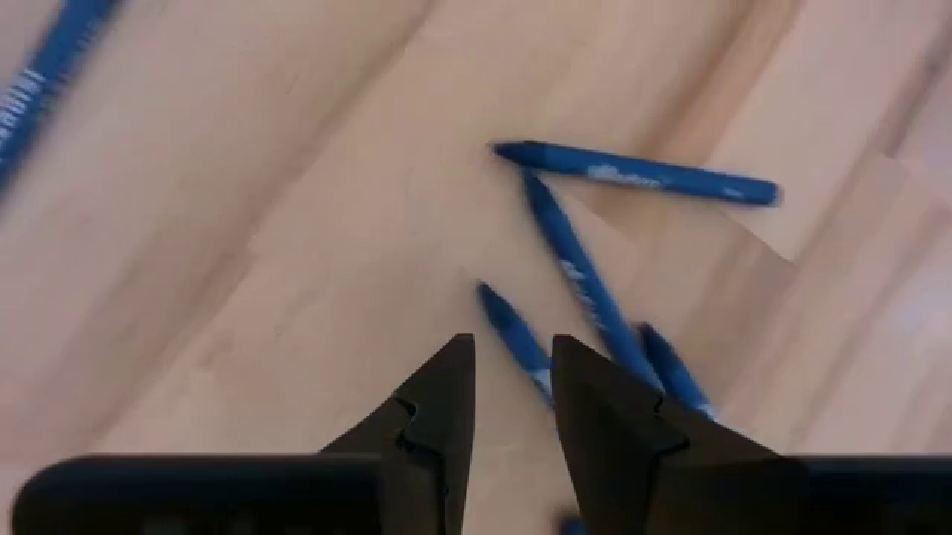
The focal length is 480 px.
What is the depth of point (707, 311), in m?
0.14
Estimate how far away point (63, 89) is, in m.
0.12
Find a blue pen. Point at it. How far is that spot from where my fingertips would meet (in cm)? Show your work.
Where the fingertips would meet: at (519, 351), depth ≈ 10.9 cm
Blue pen: at (546, 156), depth ≈ 13.4 cm
Ahead = object depth − fingertip depth = 13.4 − 10.9 = 2.5 cm
Right of the fingertips ≈ 1.0 cm
Down from the fingertips ≈ -5.0 cm
Total distance = √(ahead² + right² + down²) = √(2.5² + 1.0² + (-5.0)²) = 5.7 cm
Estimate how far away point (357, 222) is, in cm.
13.0
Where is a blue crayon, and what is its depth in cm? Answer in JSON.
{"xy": [606, 318], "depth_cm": 13.5}
